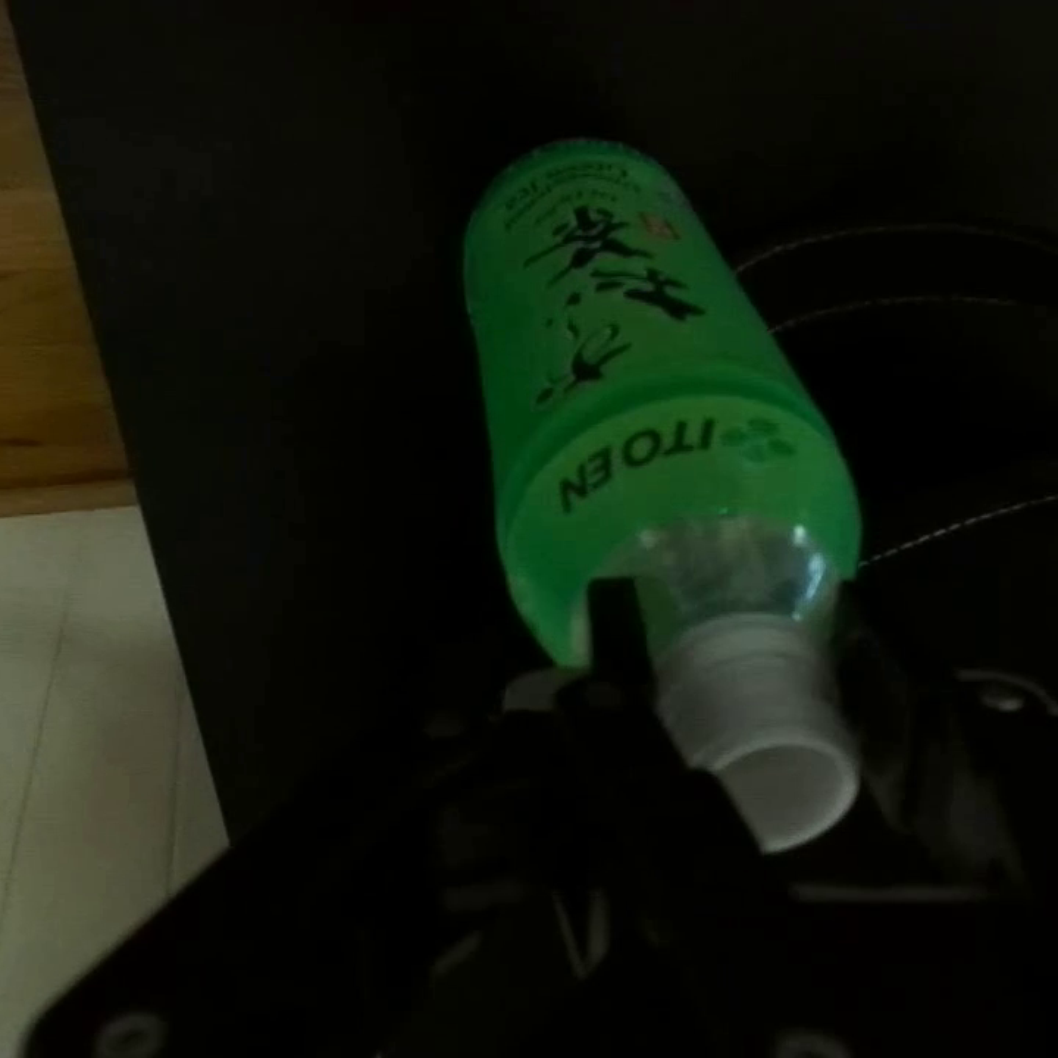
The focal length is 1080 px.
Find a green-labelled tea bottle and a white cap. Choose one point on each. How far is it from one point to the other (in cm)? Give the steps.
Green-labelled tea bottle: pixel (676, 487), depth ≈ 17.1 cm
White cap: pixel (747, 688), depth ≈ 14.8 cm
Gap in the image plane ≈ 2.9 cm
Depth gap = 17.1 - 14.8 = 2.3 cm
Distance = √(gap in the image plane² + depth gap²) = √(2.9² + 2.3²) = 3.7 cm
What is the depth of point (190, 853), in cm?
59.0
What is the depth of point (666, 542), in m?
0.167
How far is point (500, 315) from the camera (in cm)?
23.8
